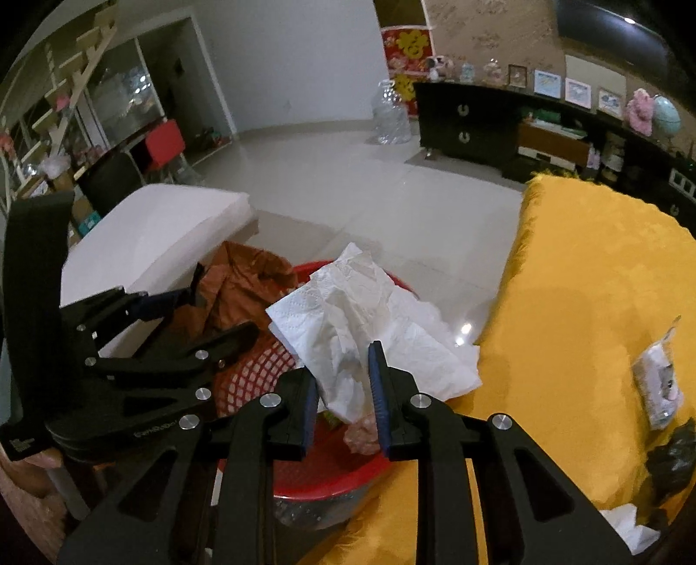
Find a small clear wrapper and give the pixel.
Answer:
(659, 383)

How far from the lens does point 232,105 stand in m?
2.565

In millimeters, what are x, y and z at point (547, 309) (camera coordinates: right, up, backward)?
(174, -20, -183)

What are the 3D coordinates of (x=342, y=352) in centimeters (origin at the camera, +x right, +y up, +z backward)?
(-0.1, -2.8, -11.0)

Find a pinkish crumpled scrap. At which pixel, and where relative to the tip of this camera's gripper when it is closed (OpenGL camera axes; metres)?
[363, 435], offset (0.019, -0.127, -0.133)

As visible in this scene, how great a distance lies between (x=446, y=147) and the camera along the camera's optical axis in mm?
1138

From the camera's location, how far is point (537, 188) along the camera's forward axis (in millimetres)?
302

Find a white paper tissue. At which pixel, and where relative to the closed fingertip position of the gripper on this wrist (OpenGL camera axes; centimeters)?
[366, 313], offset (0.9, 2.3, 0.0)

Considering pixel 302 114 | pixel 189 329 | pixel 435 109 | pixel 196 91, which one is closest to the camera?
pixel 189 329

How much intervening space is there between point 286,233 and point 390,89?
1158mm

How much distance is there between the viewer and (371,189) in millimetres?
1161

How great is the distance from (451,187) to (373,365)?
3.769ft

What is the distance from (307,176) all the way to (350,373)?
1.479 metres

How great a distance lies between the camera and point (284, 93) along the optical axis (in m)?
2.020

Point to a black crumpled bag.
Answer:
(672, 461)

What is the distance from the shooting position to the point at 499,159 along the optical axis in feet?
3.310

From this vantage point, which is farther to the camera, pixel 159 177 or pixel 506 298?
pixel 159 177

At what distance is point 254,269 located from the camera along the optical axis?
17.3 cm

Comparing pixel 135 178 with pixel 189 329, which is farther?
pixel 135 178

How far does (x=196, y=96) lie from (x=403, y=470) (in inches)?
174.95

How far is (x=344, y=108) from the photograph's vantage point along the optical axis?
1.830 m
